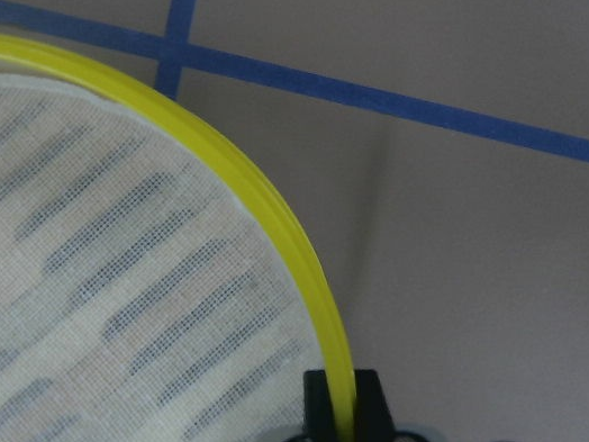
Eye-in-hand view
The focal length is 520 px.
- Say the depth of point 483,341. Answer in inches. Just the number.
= 8.8
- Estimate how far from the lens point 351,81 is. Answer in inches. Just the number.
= 8.5
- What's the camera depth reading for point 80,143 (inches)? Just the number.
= 6.5
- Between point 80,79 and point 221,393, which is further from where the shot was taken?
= point 221,393
